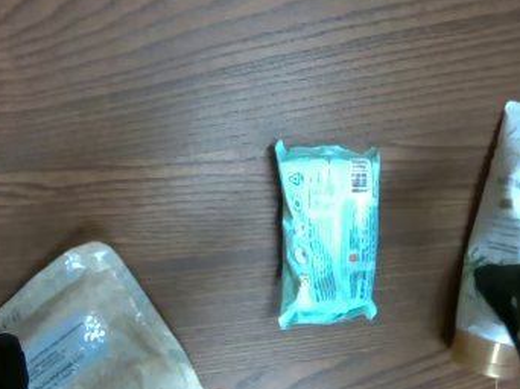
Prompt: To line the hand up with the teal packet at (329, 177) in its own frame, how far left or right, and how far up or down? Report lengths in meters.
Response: 0.037 to the right and 0.074 down

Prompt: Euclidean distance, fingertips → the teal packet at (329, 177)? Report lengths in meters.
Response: 0.259

